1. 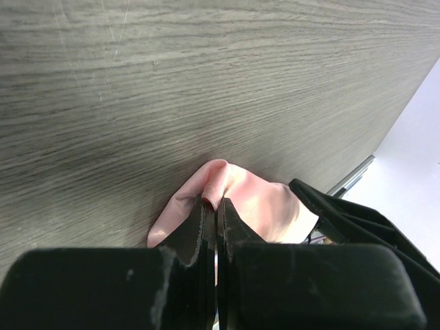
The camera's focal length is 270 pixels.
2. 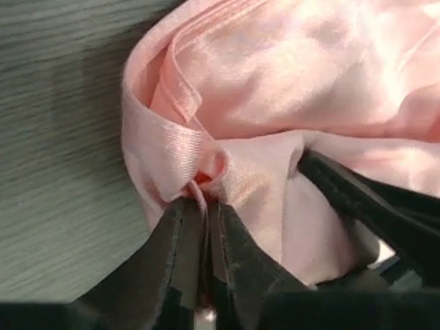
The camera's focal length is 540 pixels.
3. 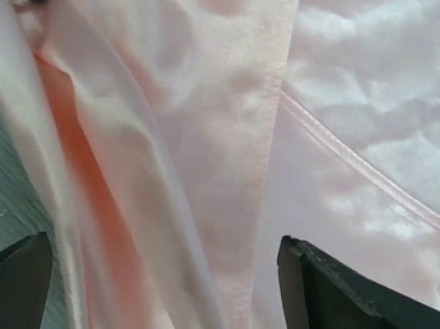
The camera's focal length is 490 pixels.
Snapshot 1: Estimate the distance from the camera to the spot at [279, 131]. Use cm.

Somewhere near 19 centimeters.

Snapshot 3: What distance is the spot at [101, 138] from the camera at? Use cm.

It's 17 centimeters away.

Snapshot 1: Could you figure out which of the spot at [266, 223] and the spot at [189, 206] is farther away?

The spot at [266, 223] is the more distant one.

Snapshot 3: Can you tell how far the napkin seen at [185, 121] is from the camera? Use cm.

It's about 20 centimeters away.

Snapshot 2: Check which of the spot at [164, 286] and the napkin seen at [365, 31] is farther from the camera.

Probably the napkin seen at [365, 31].

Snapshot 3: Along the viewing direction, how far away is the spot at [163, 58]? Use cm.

Maybe 20 centimeters.

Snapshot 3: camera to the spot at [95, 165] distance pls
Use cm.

Maybe 19 centimeters.

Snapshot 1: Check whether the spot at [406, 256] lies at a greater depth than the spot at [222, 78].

Yes

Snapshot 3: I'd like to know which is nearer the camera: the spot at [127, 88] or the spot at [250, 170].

That's the spot at [127, 88].

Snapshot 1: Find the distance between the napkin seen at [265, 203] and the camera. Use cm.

19 centimeters from the camera.

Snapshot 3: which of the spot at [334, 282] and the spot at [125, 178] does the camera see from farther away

The spot at [125, 178] is the farther one.

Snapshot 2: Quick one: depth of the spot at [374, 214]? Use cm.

Maybe 20 centimeters.

